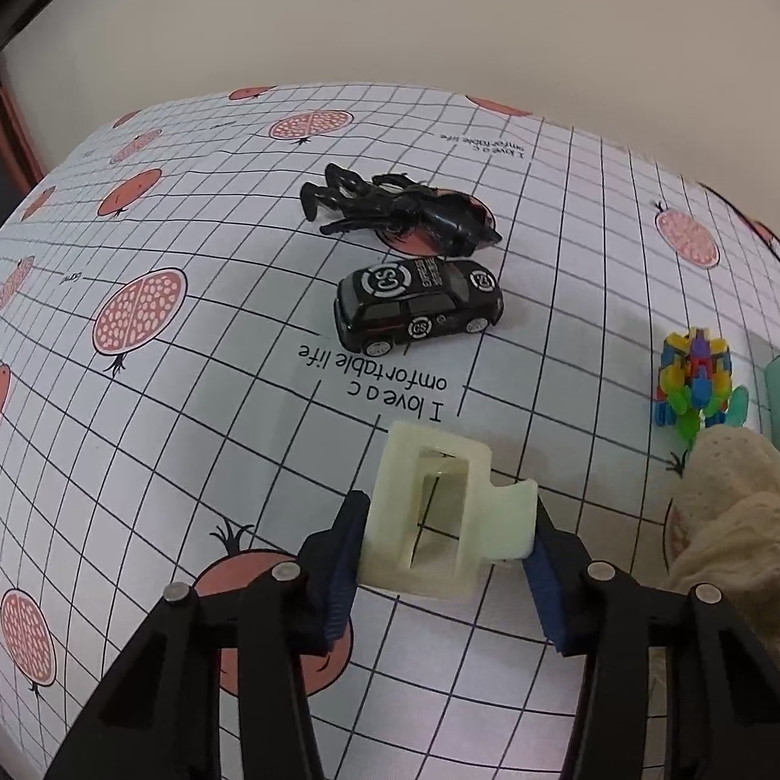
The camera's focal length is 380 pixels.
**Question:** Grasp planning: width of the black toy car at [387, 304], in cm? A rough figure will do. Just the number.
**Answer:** 3

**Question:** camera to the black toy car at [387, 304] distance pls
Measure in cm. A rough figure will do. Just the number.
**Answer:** 14

